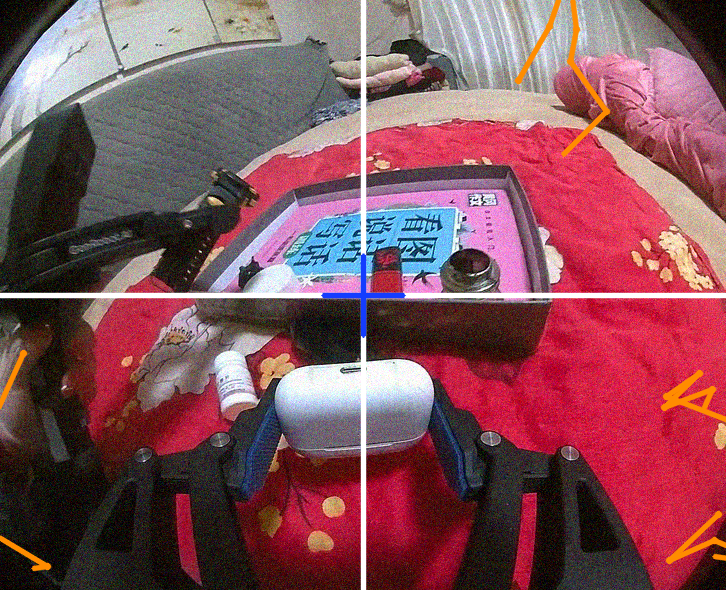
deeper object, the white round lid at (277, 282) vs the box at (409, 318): The white round lid
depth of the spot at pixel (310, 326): 186 millimetres
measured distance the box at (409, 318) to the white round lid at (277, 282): 122 millimetres
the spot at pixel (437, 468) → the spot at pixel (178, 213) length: 196 millimetres
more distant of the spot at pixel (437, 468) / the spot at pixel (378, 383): The spot at pixel (437, 468)
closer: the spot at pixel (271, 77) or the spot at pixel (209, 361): The spot at pixel (209, 361)
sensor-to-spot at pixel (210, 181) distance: 775 millimetres
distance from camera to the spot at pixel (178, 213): 131 millimetres
